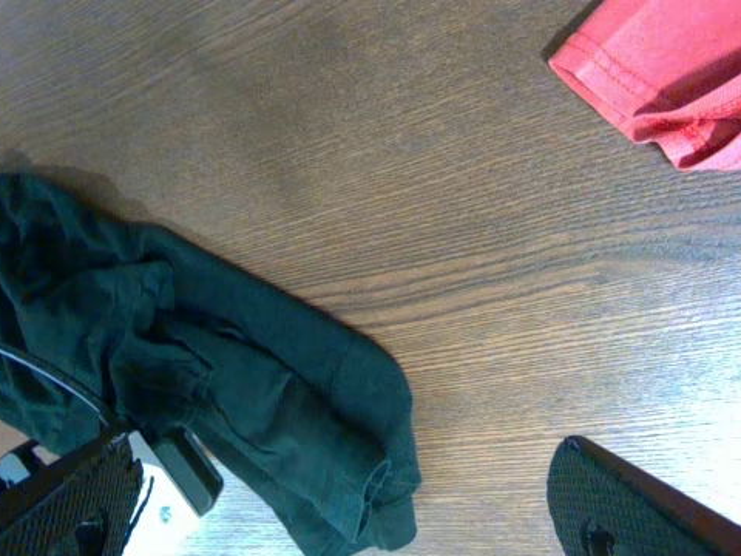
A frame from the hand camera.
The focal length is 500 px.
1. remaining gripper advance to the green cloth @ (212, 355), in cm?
18.6 cm more.
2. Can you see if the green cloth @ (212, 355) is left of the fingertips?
yes
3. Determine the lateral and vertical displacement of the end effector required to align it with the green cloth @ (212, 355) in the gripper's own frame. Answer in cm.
The gripper should go 8.1 cm left and 10.0 cm down.
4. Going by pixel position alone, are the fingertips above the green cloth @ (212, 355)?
No.
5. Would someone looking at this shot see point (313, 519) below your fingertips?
Yes.
